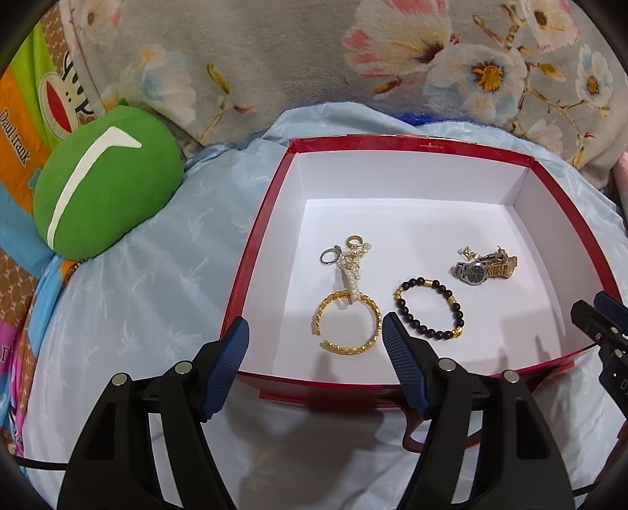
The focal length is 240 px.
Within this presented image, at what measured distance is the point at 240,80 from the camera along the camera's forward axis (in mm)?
319

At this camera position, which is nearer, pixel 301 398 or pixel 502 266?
pixel 301 398

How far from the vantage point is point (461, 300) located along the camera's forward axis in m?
0.196

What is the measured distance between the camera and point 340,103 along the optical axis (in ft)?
1.108

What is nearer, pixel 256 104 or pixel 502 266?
pixel 502 266

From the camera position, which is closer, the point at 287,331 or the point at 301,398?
the point at 301,398

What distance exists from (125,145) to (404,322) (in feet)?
1.674

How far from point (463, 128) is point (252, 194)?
36.5cm

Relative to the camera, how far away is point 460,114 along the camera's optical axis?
1.109 feet

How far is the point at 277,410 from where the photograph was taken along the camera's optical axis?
16.0cm

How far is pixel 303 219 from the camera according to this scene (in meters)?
0.285

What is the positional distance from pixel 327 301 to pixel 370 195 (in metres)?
0.147

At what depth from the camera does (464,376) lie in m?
0.065

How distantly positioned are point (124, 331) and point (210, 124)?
39.6cm

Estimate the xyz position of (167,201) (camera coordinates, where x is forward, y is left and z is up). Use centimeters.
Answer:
(38.1, 27.1, 9.8)

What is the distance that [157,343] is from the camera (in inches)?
7.99

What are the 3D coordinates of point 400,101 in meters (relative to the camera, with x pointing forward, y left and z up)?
(0.348, -0.154, 0.274)

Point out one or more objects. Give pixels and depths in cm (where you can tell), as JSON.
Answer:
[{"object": "green cushion", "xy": [106, 184]}, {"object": "silver watch", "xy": [473, 271], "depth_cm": 20.3}, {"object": "red box", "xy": [251, 251], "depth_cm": 16.3}, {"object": "black bead bracelet", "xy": [430, 314]}, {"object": "grey floral blanket", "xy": [275, 55], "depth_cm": 28.7}, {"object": "gold bangle", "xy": [347, 324]}]
